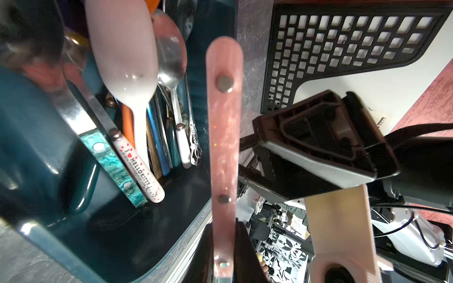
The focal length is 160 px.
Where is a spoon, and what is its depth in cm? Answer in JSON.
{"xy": [170, 45], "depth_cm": 12.3}
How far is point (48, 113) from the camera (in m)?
0.103
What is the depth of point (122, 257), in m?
0.140
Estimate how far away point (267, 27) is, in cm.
35.9
